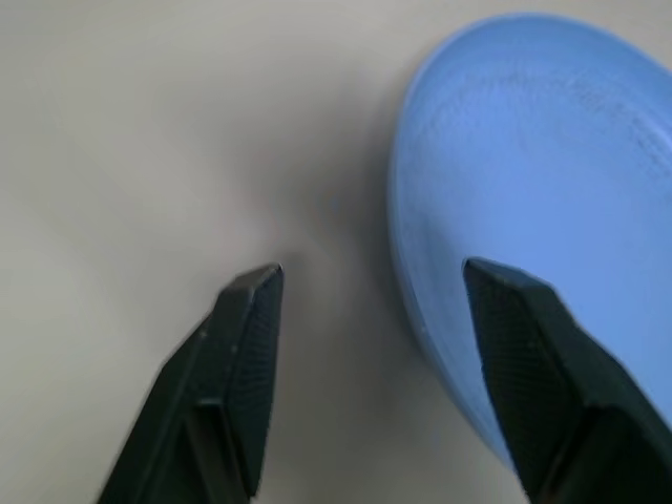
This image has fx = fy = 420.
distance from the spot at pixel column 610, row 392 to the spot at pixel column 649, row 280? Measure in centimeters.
about 15.5 centimeters

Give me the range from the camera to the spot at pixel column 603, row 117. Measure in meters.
about 0.196 meters

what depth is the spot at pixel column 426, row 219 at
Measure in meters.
about 0.142 meters

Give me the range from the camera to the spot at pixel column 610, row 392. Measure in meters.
about 0.060 meters

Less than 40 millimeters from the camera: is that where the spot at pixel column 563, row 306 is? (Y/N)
N

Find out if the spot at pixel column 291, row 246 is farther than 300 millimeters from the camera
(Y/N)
N

